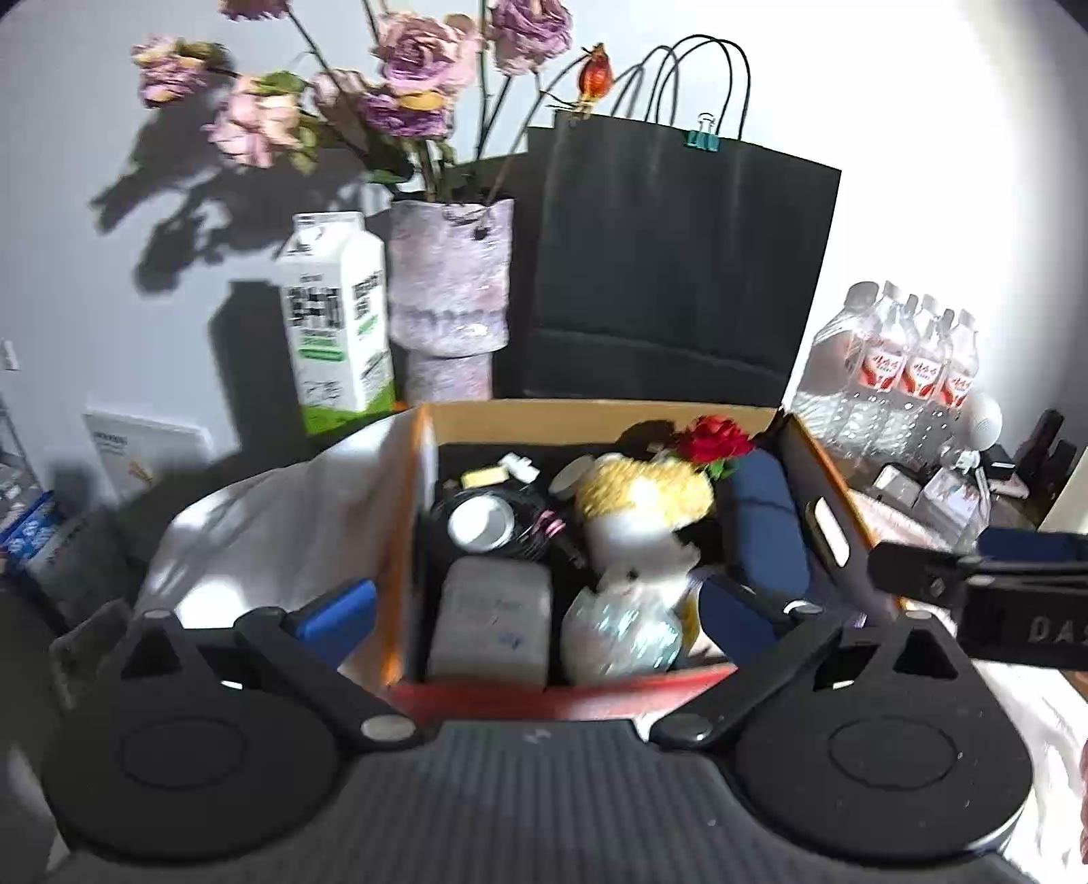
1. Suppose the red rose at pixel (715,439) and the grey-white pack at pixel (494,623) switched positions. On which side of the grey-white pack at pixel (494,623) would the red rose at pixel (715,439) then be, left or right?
left
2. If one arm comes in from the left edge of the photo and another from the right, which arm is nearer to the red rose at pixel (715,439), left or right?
right
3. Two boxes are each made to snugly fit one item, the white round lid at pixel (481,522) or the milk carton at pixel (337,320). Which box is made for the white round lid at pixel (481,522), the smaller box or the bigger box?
the smaller box
